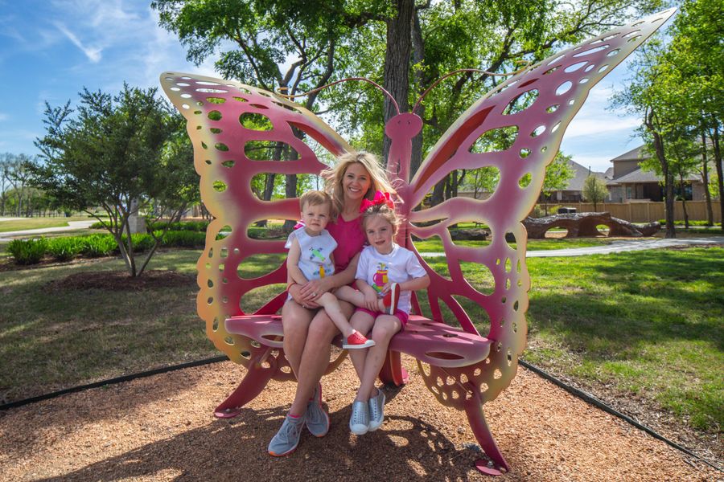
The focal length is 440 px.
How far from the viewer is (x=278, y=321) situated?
271cm

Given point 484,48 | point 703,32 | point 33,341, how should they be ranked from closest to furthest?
1. point 33,341
2. point 703,32
3. point 484,48

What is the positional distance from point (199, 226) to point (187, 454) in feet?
57.2

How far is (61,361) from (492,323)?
393 centimetres

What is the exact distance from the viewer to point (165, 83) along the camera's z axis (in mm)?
3086

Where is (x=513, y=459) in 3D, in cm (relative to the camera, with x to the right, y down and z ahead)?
(85, 124, 247)

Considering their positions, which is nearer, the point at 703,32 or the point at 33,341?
the point at 33,341

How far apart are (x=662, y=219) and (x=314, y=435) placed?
3488 centimetres

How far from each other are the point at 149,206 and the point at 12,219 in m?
45.3

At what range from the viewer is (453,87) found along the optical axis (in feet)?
61.8

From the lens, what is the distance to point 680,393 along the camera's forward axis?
3.23m

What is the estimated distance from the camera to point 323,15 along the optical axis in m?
7.74

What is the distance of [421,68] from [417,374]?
10.3 metres

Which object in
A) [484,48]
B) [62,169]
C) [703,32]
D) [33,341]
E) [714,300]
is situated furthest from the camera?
[484,48]

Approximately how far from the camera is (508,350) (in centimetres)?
230

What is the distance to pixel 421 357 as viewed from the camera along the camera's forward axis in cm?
232

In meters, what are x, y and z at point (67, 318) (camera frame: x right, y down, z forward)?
(-3.76, 0.99, 5.59)

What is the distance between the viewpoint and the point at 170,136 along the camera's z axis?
27.2 feet

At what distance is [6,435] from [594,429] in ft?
12.4

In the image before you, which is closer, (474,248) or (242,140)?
(474,248)

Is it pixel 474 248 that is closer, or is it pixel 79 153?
pixel 474 248

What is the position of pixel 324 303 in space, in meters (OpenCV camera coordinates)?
(-0.22, 0.36, 2.56)

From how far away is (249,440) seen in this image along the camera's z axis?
2.67m
